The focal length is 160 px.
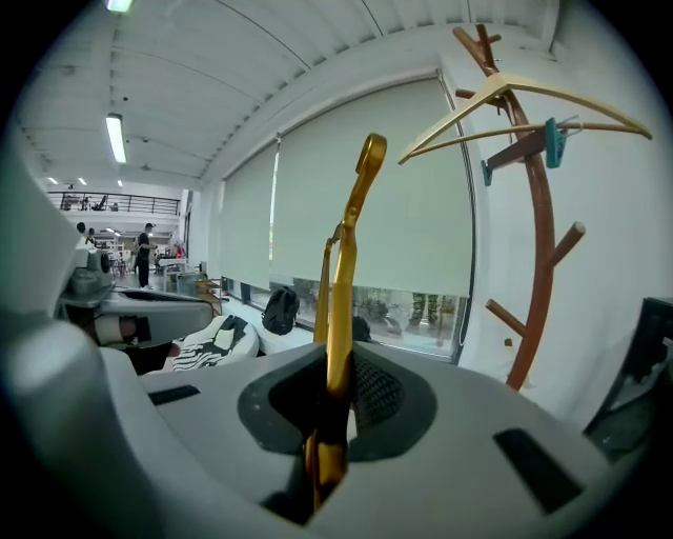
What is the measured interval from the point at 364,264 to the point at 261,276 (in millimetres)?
1313

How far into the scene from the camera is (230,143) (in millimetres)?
1740

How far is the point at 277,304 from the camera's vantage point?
150.4 cm

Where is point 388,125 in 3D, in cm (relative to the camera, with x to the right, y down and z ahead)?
(35.4, -101.5, 90.7)

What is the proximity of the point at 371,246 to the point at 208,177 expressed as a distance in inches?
144.39

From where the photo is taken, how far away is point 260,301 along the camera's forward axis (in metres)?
2.132

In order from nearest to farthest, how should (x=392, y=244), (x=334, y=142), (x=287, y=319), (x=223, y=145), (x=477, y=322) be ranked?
(x=477, y=322)
(x=392, y=244)
(x=334, y=142)
(x=287, y=319)
(x=223, y=145)

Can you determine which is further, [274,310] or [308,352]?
[274,310]

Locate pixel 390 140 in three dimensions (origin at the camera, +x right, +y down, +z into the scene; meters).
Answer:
(0.355, -0.873, 0.914)

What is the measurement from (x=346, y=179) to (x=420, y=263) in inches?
31.64

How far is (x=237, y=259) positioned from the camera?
2126 millimetres

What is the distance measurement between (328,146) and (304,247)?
91.5 centimetres

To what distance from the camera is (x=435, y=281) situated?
852 millimetres

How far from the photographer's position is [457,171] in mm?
728

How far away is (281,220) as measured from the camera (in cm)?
153.8

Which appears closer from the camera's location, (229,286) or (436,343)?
(436,343)

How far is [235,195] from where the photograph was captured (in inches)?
85.49
